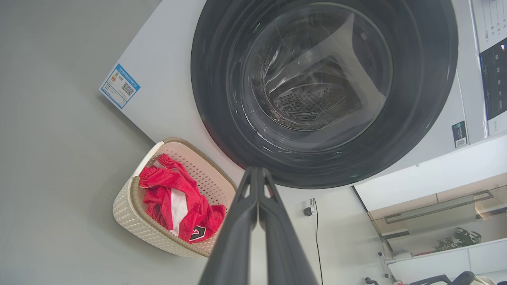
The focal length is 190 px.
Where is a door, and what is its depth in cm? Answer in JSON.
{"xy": [222, 118], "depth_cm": 39.2}
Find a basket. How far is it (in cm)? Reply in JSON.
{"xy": [130, 217], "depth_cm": 30.5}
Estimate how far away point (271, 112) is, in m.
0.441
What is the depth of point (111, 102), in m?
0.478
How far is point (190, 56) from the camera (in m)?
0.358
